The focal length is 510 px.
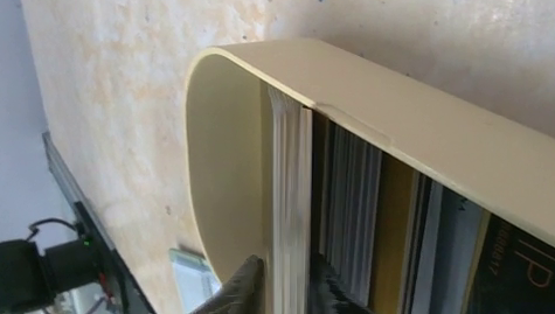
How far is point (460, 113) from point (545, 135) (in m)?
0.019

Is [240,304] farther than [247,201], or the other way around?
[247,201]

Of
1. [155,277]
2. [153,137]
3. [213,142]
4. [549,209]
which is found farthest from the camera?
[155,277]

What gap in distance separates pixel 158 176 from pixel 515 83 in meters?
0.309

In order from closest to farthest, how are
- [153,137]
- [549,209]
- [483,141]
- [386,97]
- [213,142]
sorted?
[549,209] → [483,141] → [386,97] → [213,142] → [153,137]

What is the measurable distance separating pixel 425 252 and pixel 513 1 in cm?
6.6

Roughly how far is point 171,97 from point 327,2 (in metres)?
0.172

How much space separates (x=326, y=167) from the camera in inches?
5.77

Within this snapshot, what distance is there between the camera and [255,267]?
127 millimetres

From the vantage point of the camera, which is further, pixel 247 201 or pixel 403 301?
pixel 247 201

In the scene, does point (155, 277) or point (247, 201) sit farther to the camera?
point (155, 277)

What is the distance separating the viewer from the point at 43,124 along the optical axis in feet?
2.890

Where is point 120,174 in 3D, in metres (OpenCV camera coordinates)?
(-0.150, 0.018, 0.492)

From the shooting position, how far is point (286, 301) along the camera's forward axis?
0.566 feet

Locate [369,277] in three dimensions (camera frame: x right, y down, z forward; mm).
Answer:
(28, 36, 149)

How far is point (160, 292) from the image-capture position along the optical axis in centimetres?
47.9

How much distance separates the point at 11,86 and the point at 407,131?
85.4cm

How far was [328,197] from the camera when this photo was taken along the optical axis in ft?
0.491

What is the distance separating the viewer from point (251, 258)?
0.450 ft

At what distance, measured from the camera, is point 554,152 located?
0.340 feet

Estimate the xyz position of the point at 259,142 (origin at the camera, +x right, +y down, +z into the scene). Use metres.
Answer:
(-0.007, -0.005, 0.211)

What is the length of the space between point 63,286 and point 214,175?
513mm

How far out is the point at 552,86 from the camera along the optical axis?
0.116 metres
